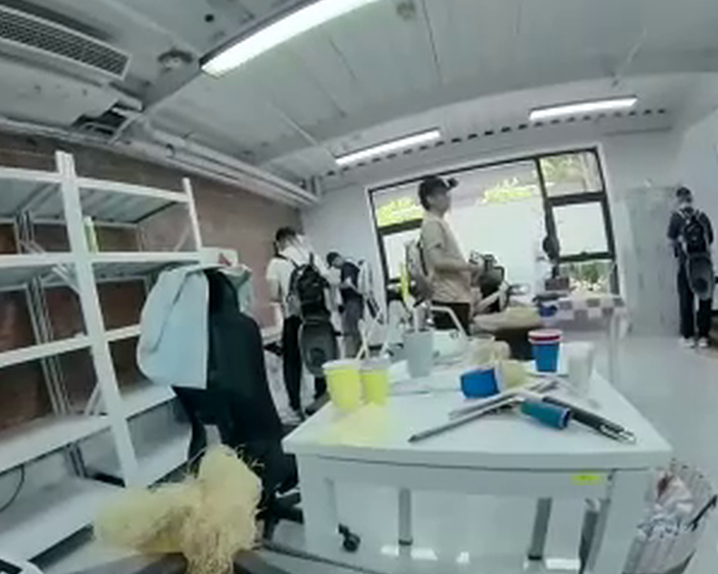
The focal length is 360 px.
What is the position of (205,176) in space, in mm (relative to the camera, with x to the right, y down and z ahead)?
(-1544, -1243, 3662)

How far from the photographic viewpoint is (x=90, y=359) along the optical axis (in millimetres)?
1885

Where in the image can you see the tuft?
(195, 515)

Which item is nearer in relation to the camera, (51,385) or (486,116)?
(51,385)

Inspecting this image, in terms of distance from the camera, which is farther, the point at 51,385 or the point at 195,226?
the point at 195,226

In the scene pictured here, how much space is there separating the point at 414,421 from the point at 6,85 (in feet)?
8.397

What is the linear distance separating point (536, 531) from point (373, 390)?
963 millimetres

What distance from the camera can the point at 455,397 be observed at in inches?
30.08

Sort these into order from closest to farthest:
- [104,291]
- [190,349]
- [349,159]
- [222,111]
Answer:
[190,349], [104,291], [222,111], [349,159]

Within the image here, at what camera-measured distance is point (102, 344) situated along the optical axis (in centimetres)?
144.9

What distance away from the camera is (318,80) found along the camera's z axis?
325.7 centimetres

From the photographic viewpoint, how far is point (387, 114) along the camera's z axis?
3941mm

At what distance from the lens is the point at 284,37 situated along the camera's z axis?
1.962 m

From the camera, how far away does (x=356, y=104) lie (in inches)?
153.30

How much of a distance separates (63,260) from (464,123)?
4.754 meters

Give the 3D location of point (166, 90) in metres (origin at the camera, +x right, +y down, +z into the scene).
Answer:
(-1.298, -1.571, 2.414)

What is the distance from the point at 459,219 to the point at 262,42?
157.69 inches

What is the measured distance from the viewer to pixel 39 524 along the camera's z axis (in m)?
0.968
